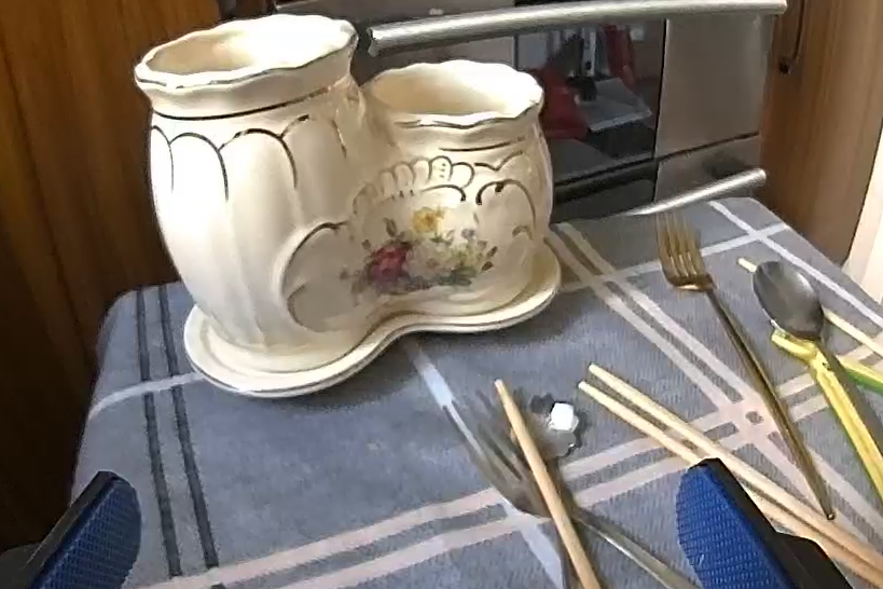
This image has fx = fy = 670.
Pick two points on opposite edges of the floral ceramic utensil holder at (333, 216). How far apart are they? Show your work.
Physical span: about 15.8 cm
Opposite edges: (160, 222), (549, 164)
Span in pixels = sqrt((549 - 160)^2 + (222 - 164)^2) = 393 px
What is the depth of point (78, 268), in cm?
43.5
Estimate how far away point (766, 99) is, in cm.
70.5
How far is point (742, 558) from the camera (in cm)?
8.4
